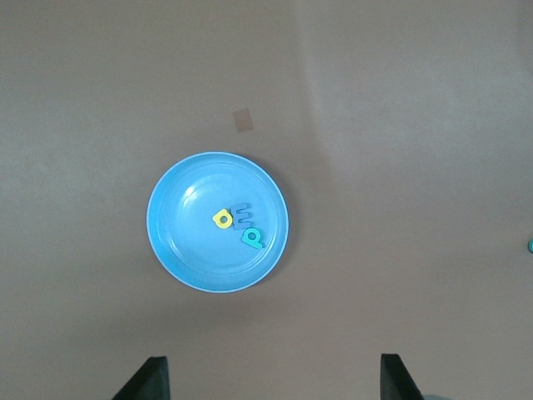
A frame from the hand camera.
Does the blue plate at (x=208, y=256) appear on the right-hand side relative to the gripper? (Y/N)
N.

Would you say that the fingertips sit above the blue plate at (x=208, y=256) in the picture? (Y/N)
N.

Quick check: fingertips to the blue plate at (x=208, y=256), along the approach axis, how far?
0.362m.

